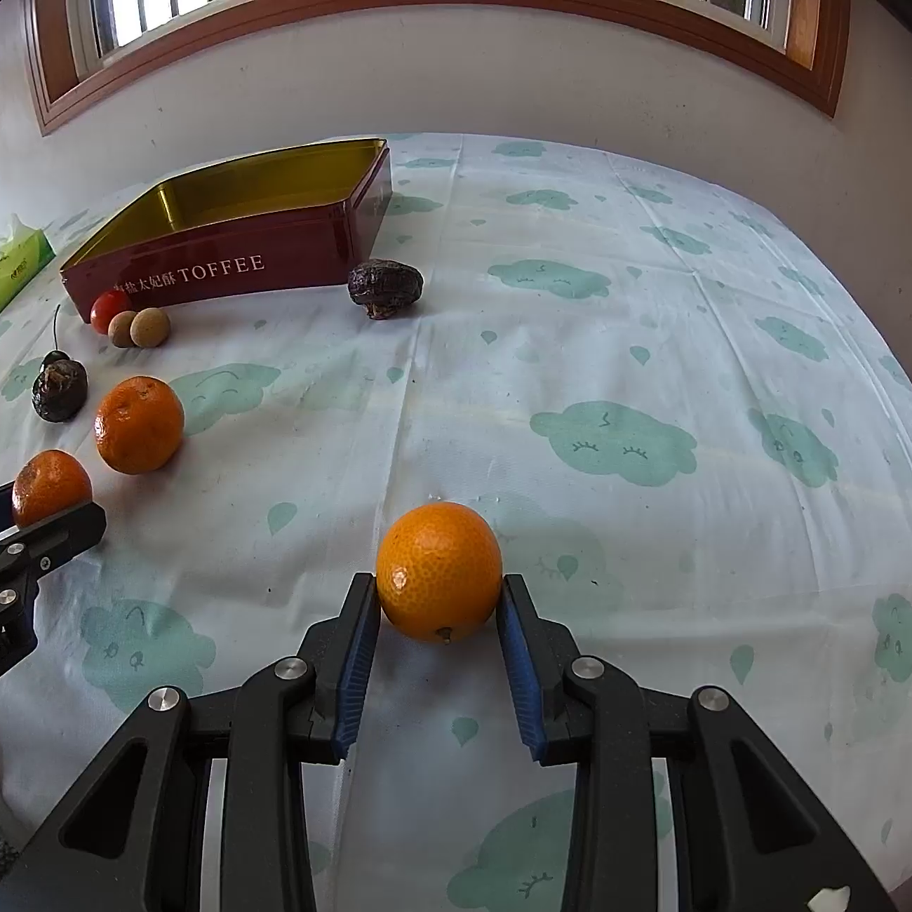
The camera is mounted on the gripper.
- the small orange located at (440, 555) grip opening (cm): 3.3
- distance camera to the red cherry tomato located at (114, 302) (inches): 8.1
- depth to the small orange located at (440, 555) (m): 0.106
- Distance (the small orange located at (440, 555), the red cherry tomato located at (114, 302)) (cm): 26.9
